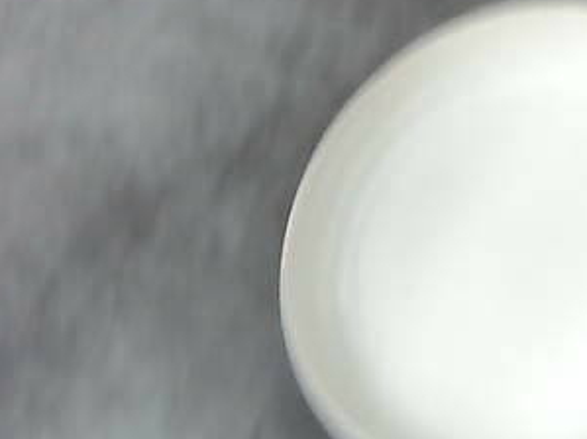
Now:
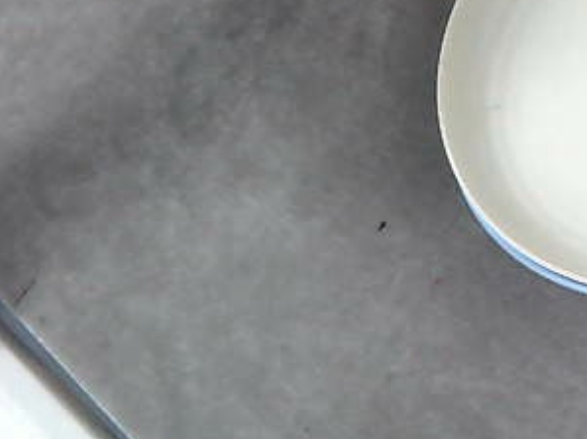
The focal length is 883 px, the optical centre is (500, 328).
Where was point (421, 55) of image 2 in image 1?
[279, 256]
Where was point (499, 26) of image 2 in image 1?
[349, 222]
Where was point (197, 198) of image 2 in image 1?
[69, 433]
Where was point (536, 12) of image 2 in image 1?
[385, 202]
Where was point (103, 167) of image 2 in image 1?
out of view
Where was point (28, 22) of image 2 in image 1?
out of view
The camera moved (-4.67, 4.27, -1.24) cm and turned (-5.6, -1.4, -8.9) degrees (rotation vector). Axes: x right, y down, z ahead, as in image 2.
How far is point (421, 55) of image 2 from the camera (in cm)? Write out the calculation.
Same point in image 1: (279, 256)
Lens distortion: small
Without the rotation = (279, 256) rotated by (5.6, 1.4, 8.9) degrees = (319, 137)
Shift in x = 319 - 421 = -102 px
Pixels from centre = 319 - 500 = -181 px
Depth = (focal length * move right - pixels from centre * move ahead) / shift = (883 * (-4.67) - (-181) * (-1.24)) / (-102) = (-4123.61 - 224.44) / (-102) = -4348.05 / (-102) = 42.6 cm
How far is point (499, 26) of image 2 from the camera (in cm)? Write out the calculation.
Same point in image 1: (349, 222)
Lens distortion: small
Without the rotation = (349, 222) rotated by (5.6, 1.4, 8.9) degrees = (394, 113)
Shift in x = 394 - 499 = -105 px
Pixels from centre = 394 - 500 = -106 px
Depth = (focal length * move right - pixels from centre * move ahead) / shift = (883 * (-4.67) - (-106) * (-1.24)) / (-105) = (-4123.61 - 131.44) / (-105) = -4255.05 / (-105) = 40.5 cm
